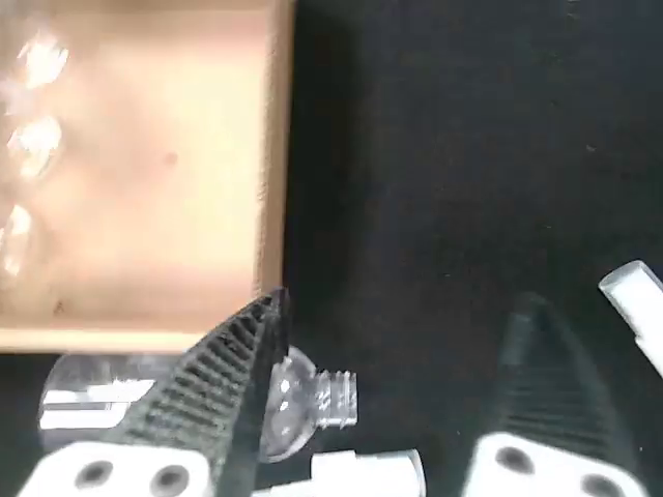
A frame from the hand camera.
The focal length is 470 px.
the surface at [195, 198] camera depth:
0.200 m
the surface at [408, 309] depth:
0.192 m
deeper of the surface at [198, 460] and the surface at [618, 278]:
the surface at [618, 278]
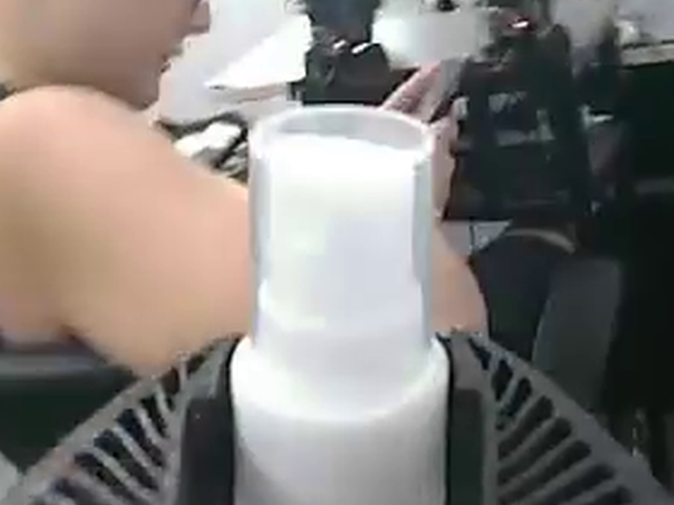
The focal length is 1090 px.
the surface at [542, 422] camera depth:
0.109 m
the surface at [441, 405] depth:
0.121 m
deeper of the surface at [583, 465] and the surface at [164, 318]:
the surface at [164, 318]
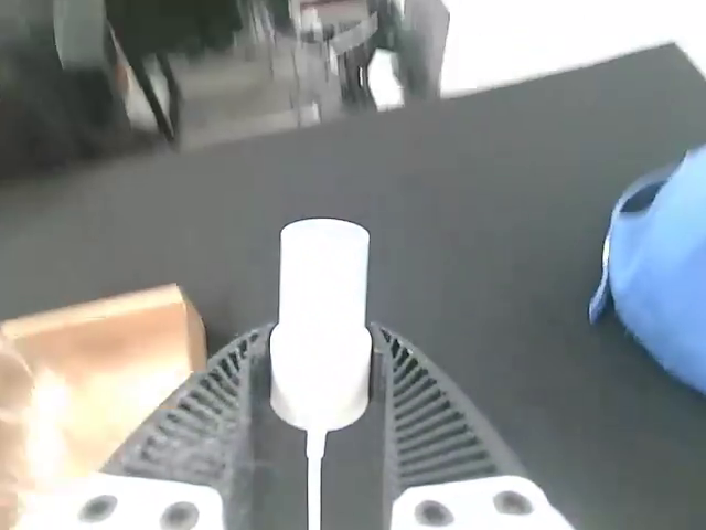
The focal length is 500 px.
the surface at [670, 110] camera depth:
0.429 m
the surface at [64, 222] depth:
0.432 m
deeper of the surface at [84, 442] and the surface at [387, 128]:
the surface at [387, 128]
